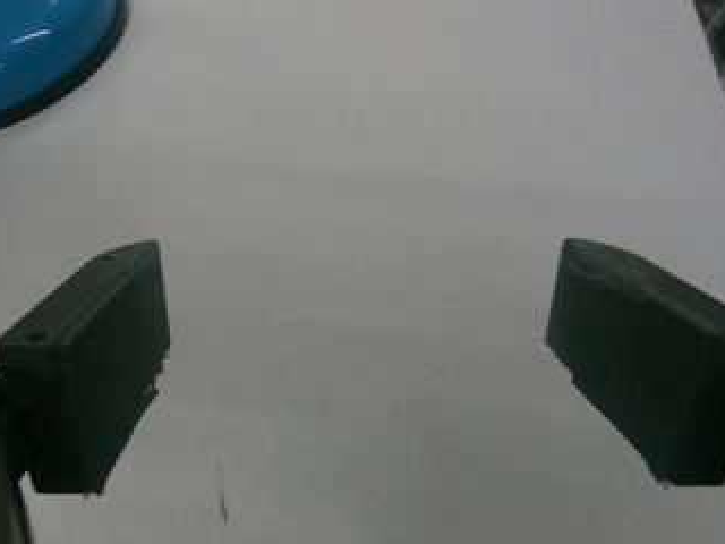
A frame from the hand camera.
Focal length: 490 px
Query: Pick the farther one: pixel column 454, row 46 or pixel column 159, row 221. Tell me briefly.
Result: Looks like pixel column 454, row 46.
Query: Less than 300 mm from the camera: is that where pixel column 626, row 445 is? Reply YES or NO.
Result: YES.
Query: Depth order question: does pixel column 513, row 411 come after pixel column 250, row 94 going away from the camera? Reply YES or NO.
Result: NO.
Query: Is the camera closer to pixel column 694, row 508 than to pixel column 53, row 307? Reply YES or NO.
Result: NO.
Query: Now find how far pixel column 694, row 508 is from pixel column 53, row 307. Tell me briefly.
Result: Close to 152 mm.
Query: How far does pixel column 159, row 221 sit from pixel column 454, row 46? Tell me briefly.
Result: They're about 146 mm apart.
